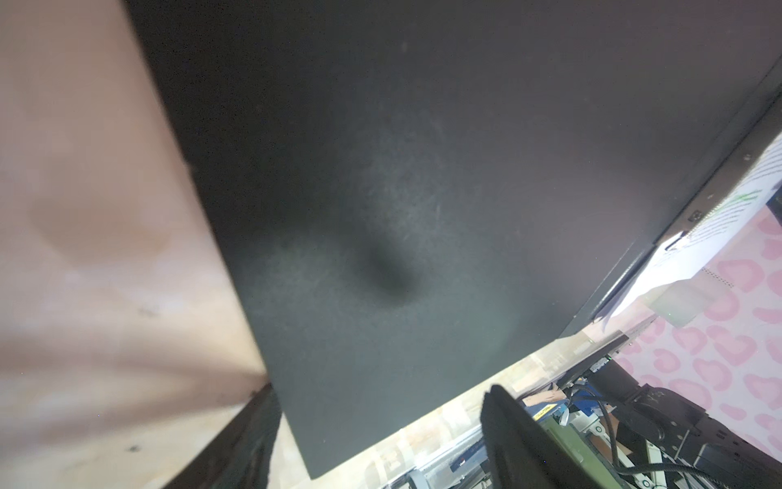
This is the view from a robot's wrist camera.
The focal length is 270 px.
Question: In gripper coordinates, how is the black cover at (422, 148) offset from the fingertips?
A: right 1.0 cm, down 7.8 cm and forward 0.3 cm B: right 1.0 cm, up 7.8 cm and forward 0.3 cm
Answer: B

